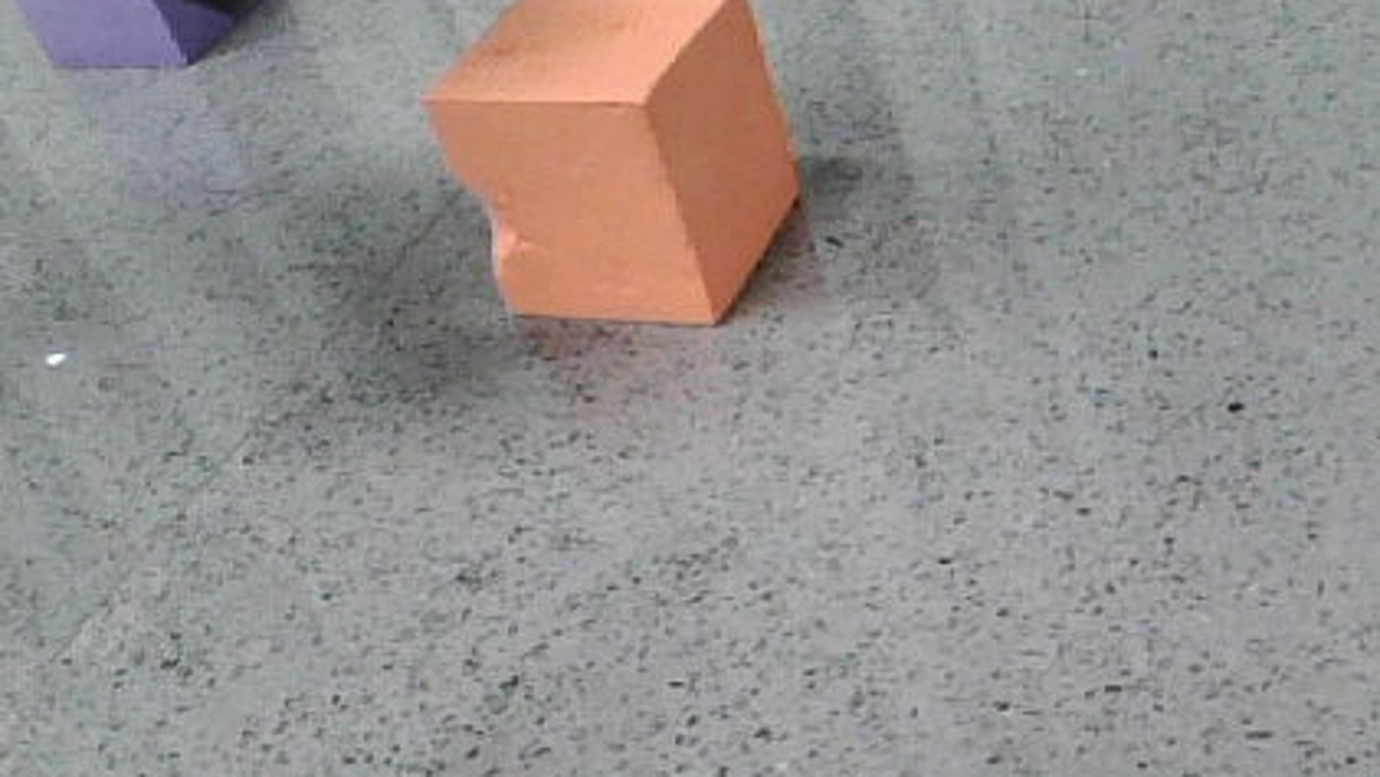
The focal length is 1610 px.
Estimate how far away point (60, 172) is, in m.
0.516
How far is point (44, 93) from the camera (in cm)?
56.1
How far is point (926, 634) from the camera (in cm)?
31.4
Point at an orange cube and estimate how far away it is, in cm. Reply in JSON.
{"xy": [611, 119], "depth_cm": 36.2}
